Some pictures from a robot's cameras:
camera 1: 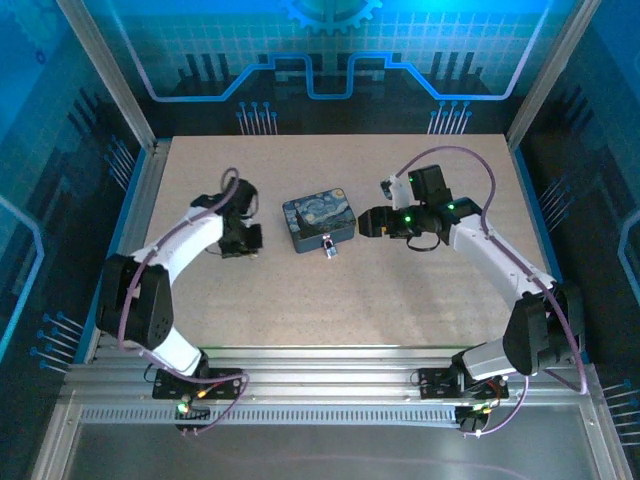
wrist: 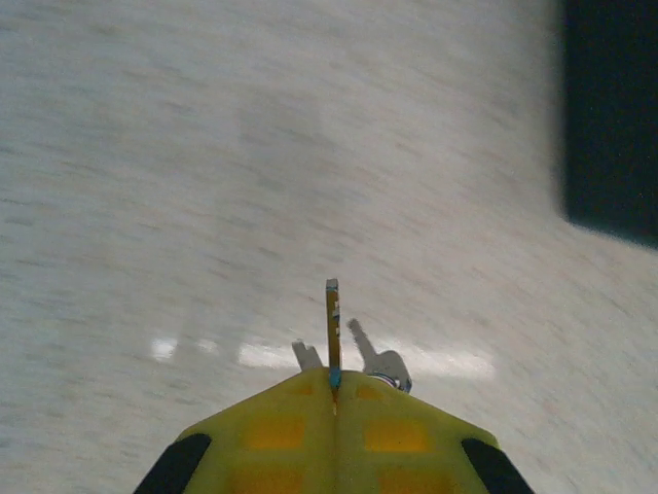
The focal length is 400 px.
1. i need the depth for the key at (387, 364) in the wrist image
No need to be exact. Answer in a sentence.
The distance from the camera to the key at (387, 364) in the wrist image is 18cm.
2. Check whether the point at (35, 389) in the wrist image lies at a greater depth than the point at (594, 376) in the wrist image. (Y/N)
N
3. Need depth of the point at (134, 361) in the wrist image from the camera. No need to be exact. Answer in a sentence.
The estimated depth of the point at (134, 361) in the wrist image from the camera is 16cm.
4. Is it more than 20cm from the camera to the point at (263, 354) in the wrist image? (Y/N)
N
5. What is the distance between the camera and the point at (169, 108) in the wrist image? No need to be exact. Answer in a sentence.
The distance from the camera to the point at (169, 108) in the wrist image is 14cm.
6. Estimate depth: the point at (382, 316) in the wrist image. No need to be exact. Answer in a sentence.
The scene depth at the point at (382, 316) in the wrist image is 17cm.
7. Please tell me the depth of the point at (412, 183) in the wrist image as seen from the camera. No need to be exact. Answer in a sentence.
The camera sees the point at (412, 183) in the wrist image at a depth of 16cm.
